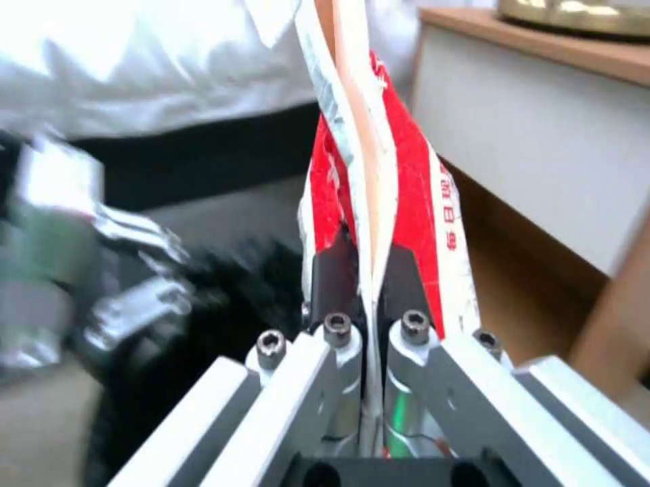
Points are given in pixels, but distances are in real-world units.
As the crow flies, pixel (242, 271) to pixel (548, 225) is 39 centimeters.
From the viewpoint of this photo, pixel (548, 225) is 42 centimeters away.
Seen from the camera, pixel (190, 126) lies at a depth of 52 centimeters.
Looking through the camera, pixel (242, 271) is about 25 centimeters away.
